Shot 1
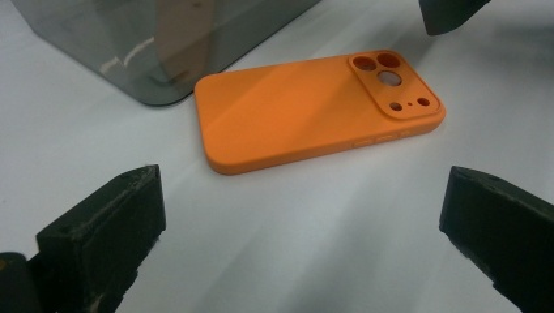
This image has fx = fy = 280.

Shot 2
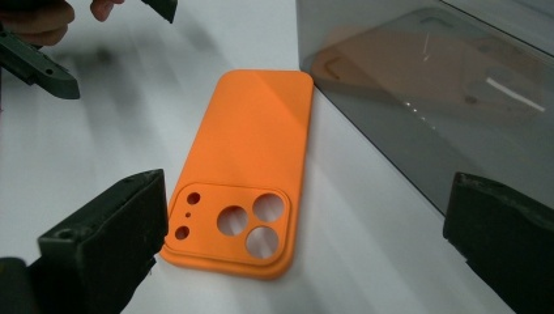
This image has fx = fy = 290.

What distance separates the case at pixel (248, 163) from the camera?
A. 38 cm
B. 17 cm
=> B
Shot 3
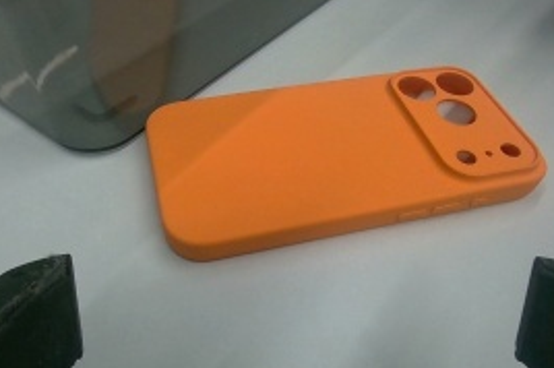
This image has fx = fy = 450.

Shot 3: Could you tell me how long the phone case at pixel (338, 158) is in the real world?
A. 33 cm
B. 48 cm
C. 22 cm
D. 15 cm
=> D
